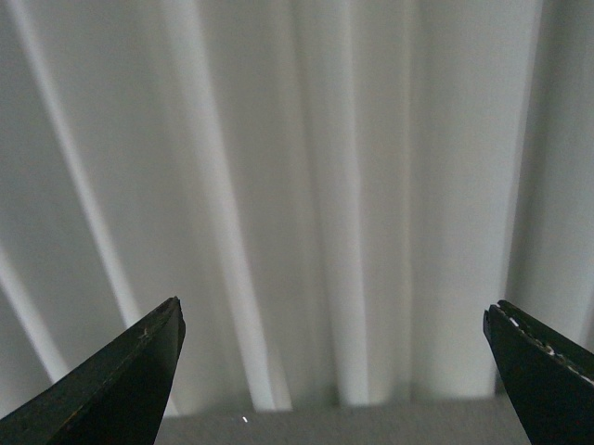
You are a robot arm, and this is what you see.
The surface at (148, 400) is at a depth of 3.2 inches.
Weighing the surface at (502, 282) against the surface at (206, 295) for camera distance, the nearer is the surface at (502, 282).
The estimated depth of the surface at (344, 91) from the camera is 15.0 inches.
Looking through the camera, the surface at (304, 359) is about 22.6 inches away.
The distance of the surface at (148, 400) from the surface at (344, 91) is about 14.1 inches.
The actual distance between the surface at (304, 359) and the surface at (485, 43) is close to 18.7 inches.
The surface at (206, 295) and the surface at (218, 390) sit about 7.4 inches from each other.
